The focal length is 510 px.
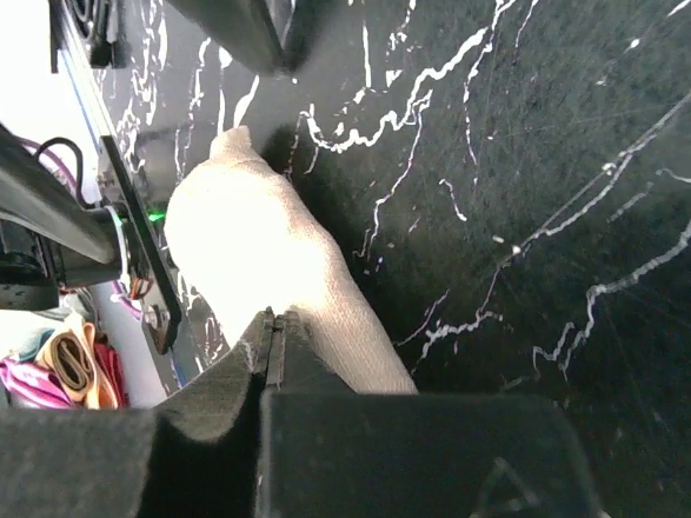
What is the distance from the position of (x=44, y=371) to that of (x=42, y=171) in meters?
0.637

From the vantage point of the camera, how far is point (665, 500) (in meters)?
0.109

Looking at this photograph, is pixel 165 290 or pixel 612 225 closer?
pixel 612 225

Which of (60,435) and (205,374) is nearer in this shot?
(60,435)

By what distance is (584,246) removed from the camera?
112 millimetres

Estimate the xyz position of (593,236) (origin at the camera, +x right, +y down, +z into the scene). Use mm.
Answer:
(51, -5, 110)

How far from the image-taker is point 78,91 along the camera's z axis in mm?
508

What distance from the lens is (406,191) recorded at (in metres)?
0.152

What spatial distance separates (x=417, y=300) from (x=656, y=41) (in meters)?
0.087

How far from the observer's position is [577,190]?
111mm

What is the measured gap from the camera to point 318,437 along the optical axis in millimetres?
32

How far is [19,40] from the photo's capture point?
0.517 metres

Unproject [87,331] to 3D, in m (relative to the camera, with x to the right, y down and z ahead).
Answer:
(-0.313, 0.088, 0.591)

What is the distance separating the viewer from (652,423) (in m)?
0.108

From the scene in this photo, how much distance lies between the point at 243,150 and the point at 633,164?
0.134 m

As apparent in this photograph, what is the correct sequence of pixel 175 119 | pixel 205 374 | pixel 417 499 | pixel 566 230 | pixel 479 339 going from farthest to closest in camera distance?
pixel 175 119, pixel 479 339, pixel 566 230, pixel 205 374, pixel 417 499

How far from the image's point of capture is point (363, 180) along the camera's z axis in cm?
16.6

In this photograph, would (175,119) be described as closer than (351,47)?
No

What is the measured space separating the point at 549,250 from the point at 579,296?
0.012 metres

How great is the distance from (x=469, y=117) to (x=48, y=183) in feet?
0.354

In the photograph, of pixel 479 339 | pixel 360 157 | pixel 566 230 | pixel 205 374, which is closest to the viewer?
pixel 205 374

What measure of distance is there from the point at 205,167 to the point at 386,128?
7.0cm

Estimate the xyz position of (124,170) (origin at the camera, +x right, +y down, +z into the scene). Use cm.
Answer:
(-18.8, -7.6, 41.9)
